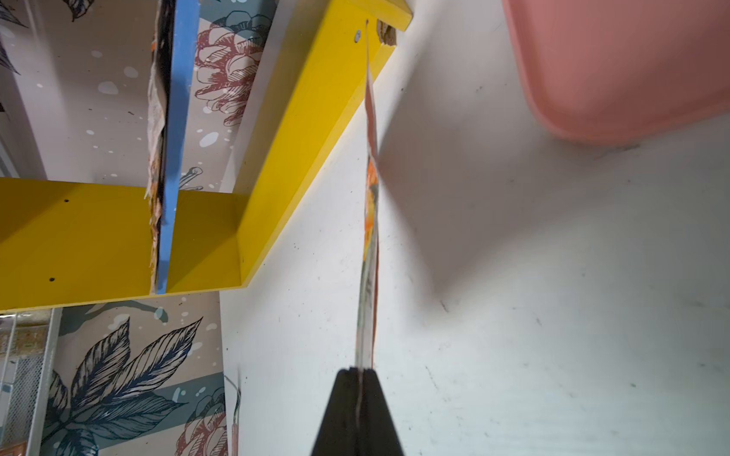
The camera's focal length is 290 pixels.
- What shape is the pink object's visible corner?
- The pink object's visible corner is rounded.
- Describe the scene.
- A dark gripper holds a thin, flat item seen edge-on above a white surface. A yellow frame or shelf with a blue-edged panel stands at the upper left, and part of a pink tray-like object is at the upper right. Behind the yellow piece is a wall or backdrop patterned with leaves and flowers.
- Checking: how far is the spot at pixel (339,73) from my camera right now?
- 10.5 inches
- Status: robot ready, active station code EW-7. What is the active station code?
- The active station code is EW-7.
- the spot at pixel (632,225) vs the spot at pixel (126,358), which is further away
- the spot at pixel (126,358)
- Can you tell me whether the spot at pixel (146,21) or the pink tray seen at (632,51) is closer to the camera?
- the pink tray seen at (632,51)
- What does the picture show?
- It shows a gripper holding a thin, flat item over a white surface, near a yellow structure and a pink tray-like object.
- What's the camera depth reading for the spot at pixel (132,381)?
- 26.3 inches
